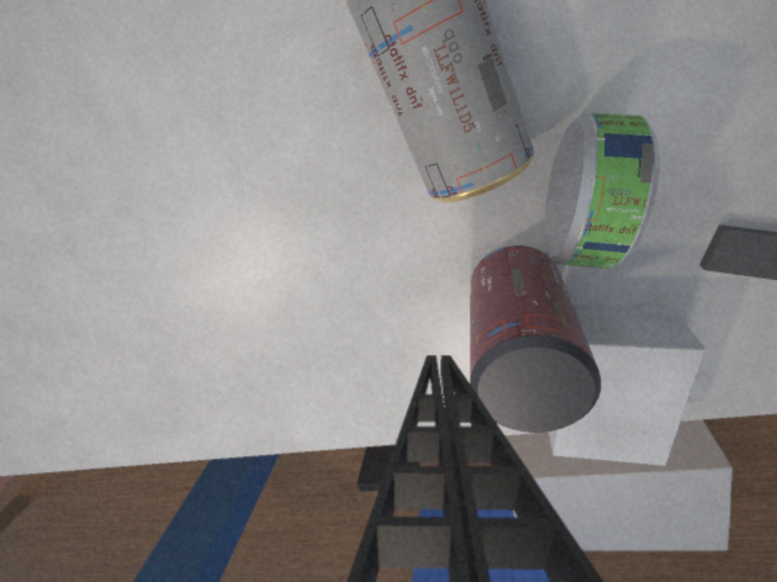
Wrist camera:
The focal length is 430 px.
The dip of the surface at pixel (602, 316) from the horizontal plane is 90 degrees.
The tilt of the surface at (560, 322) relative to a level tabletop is 90 degrees.
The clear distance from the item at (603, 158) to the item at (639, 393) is 0.055 meters.
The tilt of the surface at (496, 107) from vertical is 50 degrees.
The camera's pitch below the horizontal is 59 degrees.
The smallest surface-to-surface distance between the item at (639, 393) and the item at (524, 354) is 0.004 meters.
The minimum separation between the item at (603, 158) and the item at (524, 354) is 0.011 meters.
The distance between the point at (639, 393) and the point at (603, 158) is 0.176 meters.
